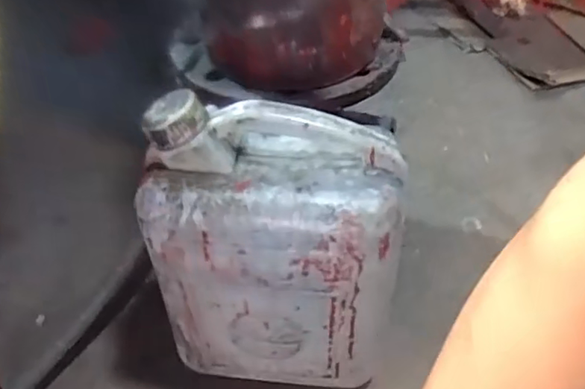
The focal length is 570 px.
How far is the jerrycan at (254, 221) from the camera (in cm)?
46.7
